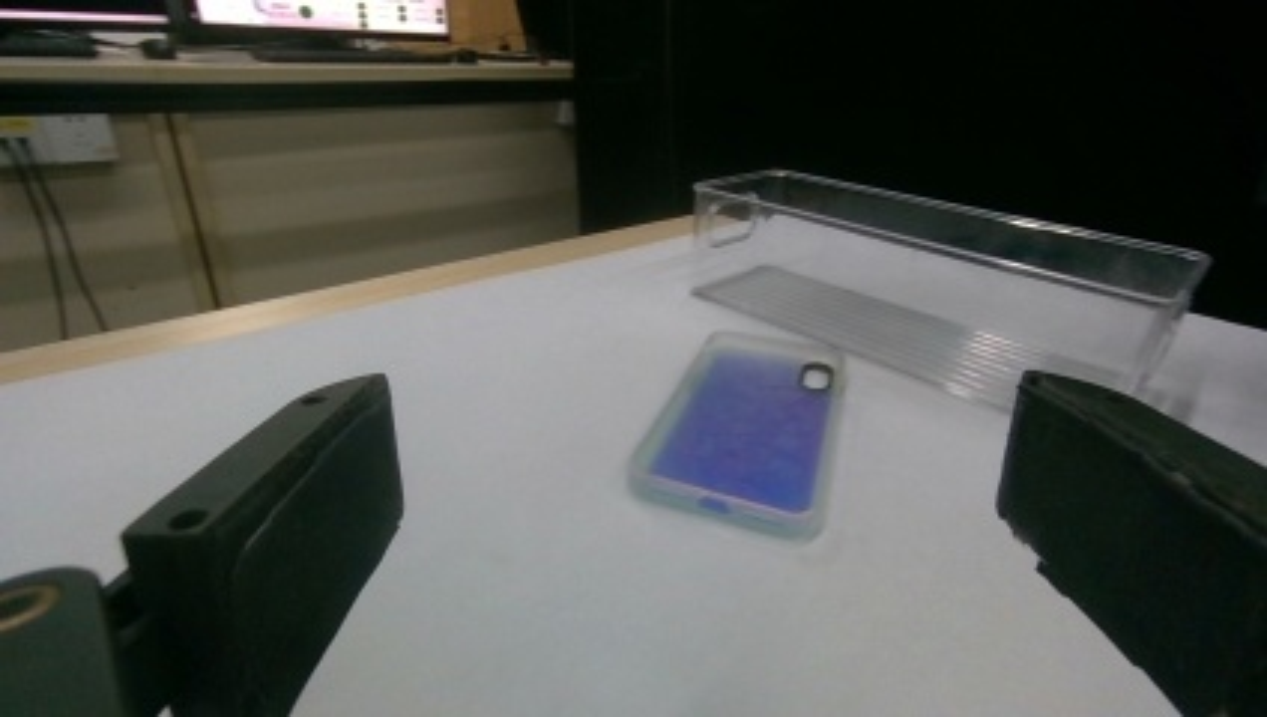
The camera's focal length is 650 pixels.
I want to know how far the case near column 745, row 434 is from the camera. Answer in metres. Somewhere near 0.288 metres.
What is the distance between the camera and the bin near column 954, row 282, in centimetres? Roughly 32.3 centimetres.
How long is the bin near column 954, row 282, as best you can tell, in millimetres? Around 245 millimetres long.
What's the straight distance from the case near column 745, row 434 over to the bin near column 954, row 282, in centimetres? I'd say 13.7 centimetres.
